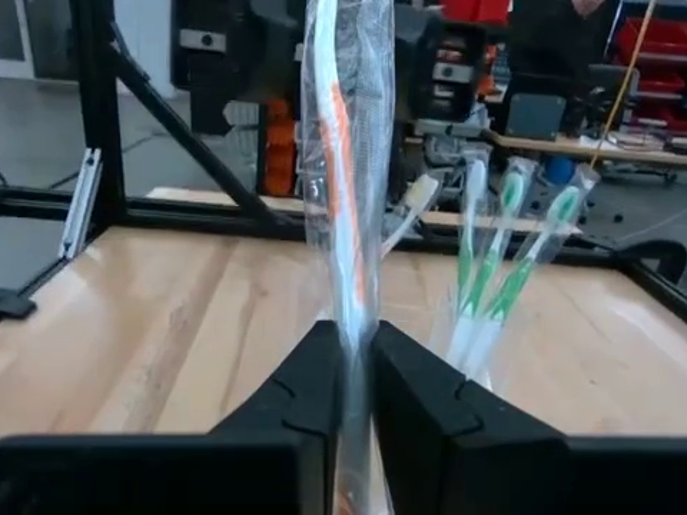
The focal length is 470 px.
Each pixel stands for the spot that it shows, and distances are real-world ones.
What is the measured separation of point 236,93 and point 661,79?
4525 mm

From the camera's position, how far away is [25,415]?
307 millimetres

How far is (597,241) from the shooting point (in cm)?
70.4

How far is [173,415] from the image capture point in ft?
1.072

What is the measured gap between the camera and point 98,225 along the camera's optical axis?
0.595m

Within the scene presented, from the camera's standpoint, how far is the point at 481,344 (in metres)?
0.382

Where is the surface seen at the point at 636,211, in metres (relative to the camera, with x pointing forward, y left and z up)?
(3.698, -2.208, 0.352)

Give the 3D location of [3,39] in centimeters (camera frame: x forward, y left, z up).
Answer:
(429.2, 336.3, 216.1)

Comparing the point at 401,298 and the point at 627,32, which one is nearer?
the point at 401,298

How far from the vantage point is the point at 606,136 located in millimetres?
2125

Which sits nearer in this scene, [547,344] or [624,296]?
[547,344]

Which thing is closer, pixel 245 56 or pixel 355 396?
pixel 355 396

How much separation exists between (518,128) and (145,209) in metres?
1.873

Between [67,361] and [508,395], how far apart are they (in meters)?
0.366

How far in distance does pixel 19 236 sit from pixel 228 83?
2.519 metres

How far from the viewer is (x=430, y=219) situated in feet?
2.453

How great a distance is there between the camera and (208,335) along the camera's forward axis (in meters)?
0.419
